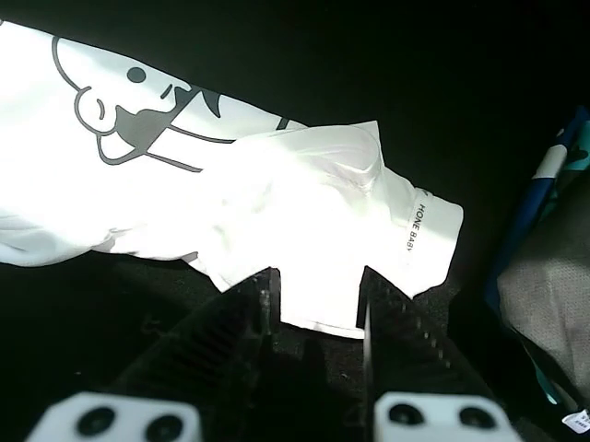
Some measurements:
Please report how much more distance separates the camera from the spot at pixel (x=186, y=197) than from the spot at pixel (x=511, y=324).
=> approx. 4.6 cm
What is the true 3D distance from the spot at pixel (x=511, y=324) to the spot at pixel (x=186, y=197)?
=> approx. 18.5 cm
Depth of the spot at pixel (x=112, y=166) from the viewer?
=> approx. 25.0 cm
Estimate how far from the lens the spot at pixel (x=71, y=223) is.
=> approx. 24.3 cm
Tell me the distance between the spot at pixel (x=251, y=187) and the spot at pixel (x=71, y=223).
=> approx. 10.6 cm
